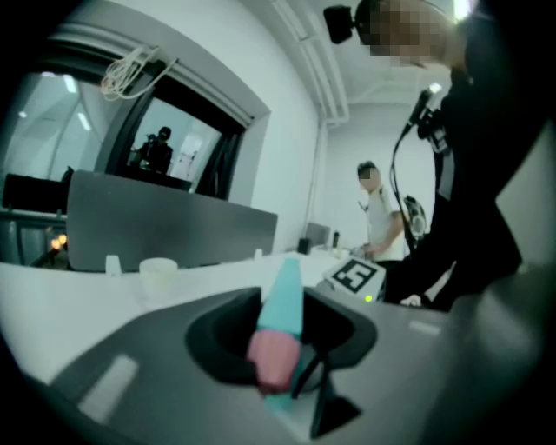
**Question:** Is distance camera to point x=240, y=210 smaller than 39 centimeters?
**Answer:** No

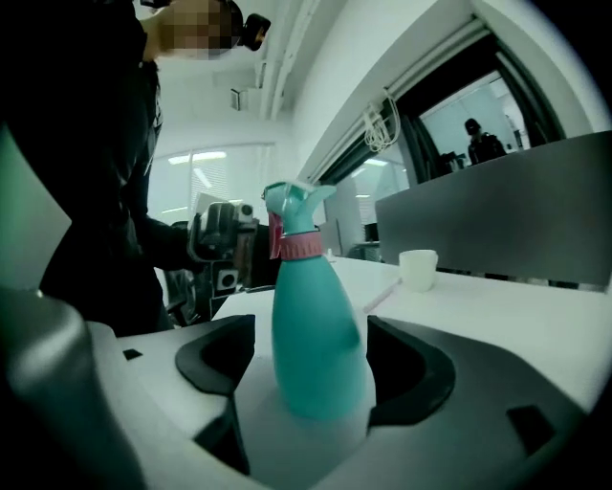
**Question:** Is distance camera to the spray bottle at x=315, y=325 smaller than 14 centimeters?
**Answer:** Yes

